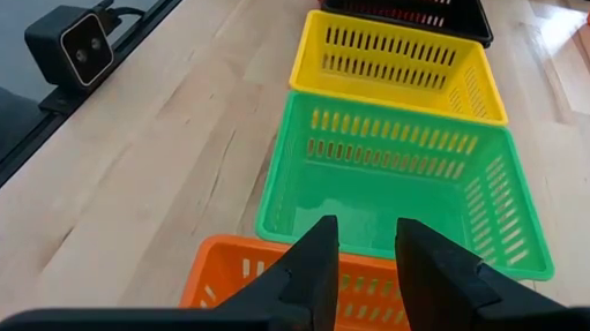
1. answer left or right: which way must the black basket seen at (432, 5) move to be horizontally centred in the image?
Left.
2. camera frame: the location of the yellow basket seen at (373, 62) relative to the black basket seen at (432, 5), as left/right, up/down, forward/back distances?
7.1 centimeters to the left / 8.2 centimeters down / 6.7 centimeters back.
3. So in this frame, is the green basket seen at (375, 164) off to the right or the left of the gripper?
Right.
4. If the yellow basket seen at (373, 62) were slid to the green basket seen at (375, 164), which way would it move in the image, down or up?
Down.
